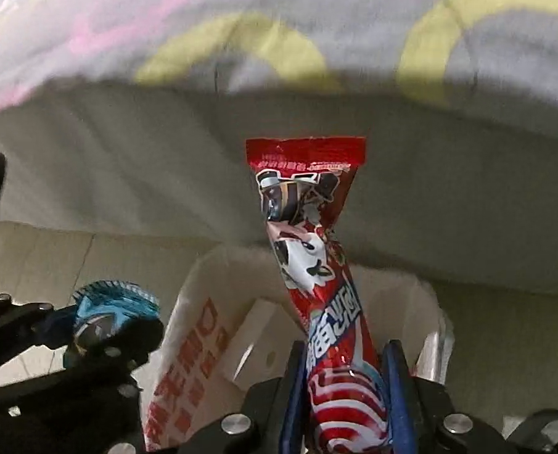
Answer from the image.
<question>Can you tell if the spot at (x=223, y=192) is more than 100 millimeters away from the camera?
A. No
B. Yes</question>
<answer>B</answer>
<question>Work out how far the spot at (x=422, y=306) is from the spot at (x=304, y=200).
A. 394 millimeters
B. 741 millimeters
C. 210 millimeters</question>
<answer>C</answer>
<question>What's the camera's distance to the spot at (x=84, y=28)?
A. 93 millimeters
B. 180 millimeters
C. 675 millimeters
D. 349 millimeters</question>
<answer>B</answer>
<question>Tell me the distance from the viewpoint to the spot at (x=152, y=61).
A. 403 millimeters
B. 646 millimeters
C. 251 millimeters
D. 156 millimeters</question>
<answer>D</answer>
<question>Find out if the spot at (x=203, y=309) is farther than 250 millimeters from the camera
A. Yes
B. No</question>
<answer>A</answer>
